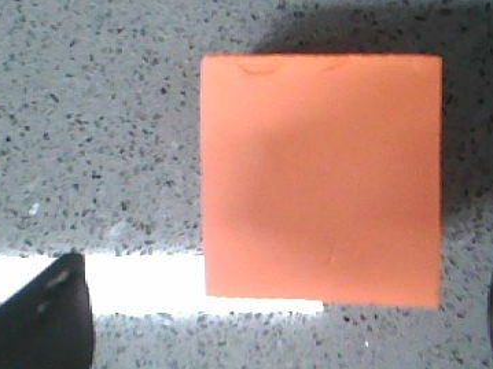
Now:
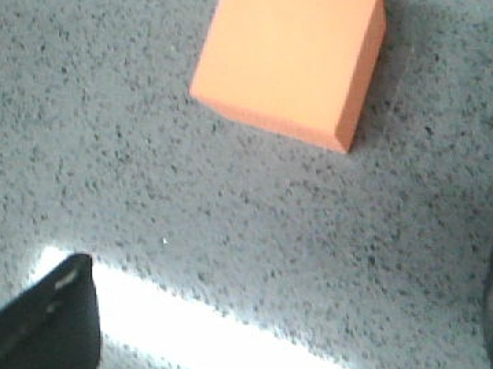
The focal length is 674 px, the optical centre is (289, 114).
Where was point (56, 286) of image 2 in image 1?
on the gripper
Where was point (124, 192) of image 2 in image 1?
out of view
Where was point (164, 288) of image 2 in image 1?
out of view
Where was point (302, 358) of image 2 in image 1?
out of view
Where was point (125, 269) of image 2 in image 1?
out of view
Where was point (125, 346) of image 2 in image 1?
out of view
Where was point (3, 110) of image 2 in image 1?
out of view
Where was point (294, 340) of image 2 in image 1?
out of view
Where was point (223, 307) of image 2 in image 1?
out of view
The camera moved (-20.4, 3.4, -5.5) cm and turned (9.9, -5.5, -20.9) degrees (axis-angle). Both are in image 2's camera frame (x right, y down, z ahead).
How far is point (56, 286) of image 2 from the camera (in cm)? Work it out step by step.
In image 1: it moves with the camera, so can't triangulate
Depth: about 10.0 cm
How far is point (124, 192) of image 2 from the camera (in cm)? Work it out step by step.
In image 1: out of view, so can't triangulate
Depth: about 31.7 cm
